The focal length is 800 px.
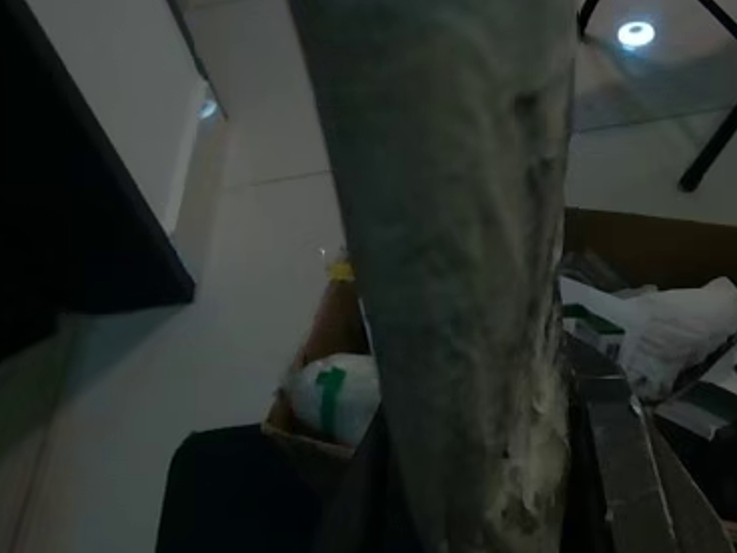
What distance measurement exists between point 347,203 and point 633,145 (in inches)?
37.04

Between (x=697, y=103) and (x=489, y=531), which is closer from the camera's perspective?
(x=489, y=531)

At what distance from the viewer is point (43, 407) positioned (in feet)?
2.966

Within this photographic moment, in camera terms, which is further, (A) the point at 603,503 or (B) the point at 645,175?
(B) the point at 645,175

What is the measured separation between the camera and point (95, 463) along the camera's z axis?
0.845m

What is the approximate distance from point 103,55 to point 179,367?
1.114 ft

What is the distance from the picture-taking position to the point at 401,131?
6.5 centimetres

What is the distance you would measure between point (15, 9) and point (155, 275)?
304 mm

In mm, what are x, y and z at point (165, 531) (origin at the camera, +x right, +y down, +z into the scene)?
(-194, 245, 781)

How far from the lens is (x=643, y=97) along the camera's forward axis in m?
0.989

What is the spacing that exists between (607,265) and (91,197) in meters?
0.527

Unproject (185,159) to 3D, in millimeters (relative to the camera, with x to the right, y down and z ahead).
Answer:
(-221, -140, 996)

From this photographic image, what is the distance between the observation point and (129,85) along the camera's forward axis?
2.981ft

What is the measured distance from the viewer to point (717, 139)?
852 millimetres

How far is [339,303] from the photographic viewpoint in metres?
0.674

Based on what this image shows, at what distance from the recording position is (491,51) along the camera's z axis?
2.47 inches

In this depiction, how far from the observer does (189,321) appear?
0.926m

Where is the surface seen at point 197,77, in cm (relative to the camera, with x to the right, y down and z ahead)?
(-22.4, -26.0, 107.6)

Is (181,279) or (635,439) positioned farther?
(181,279)

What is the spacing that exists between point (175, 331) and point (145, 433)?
0.408ft

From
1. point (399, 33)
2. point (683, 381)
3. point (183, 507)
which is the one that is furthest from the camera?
point (183, 507)

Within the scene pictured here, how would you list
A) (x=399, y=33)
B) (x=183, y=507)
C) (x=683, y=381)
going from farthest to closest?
(x=183, y=507)
(x=683, y=381)
(x=399, y=33)
